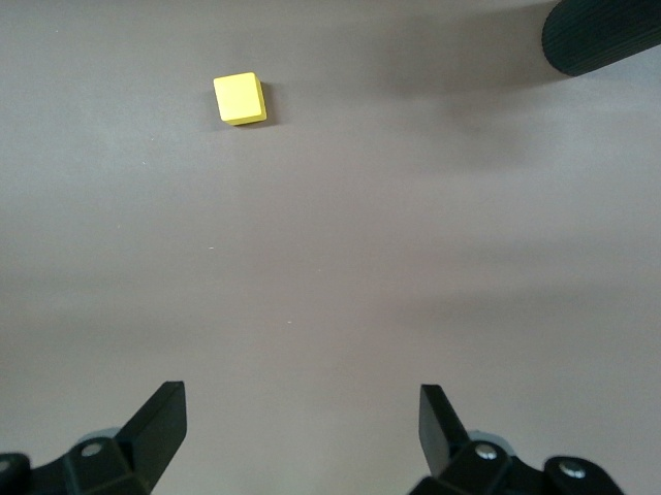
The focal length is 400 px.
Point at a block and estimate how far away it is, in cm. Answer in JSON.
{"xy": [239, 100], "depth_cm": 47.2}
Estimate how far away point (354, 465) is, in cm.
62.7
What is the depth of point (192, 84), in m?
0.517
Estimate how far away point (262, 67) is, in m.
0.513
